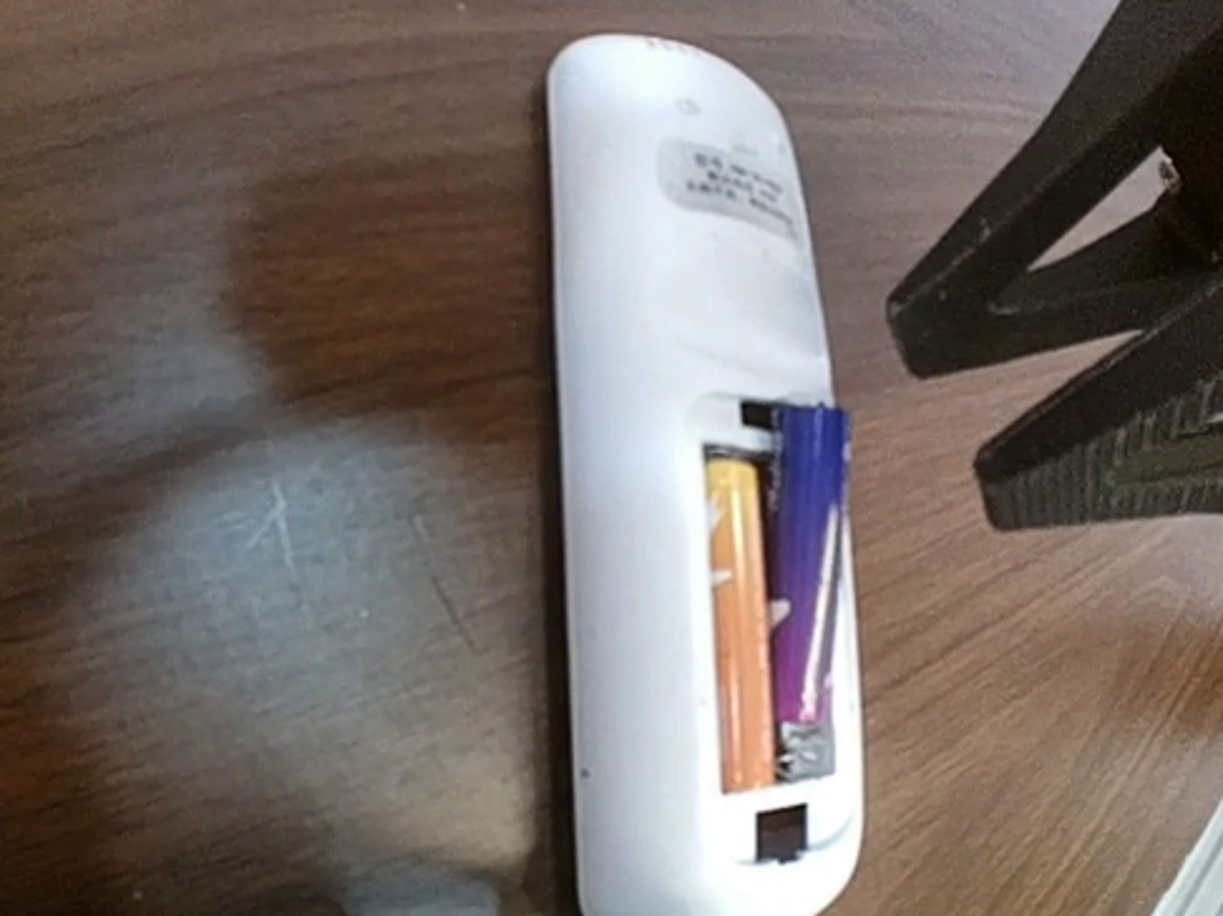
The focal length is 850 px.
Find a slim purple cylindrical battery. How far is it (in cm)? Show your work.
Position in the image: (816, 436)
Endpoints: (793, 779), (813, 410)
Span in the image = √((813 − 793)² + (779 − 410)²) = 370 px
Actual span ≈ 5.0 cm
Depth = focal length × actual span / span in the image = 850 × 5.0 / 370 = 11.5 cm
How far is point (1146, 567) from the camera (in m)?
0.22
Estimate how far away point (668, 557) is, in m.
0.10
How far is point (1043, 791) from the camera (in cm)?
17.1
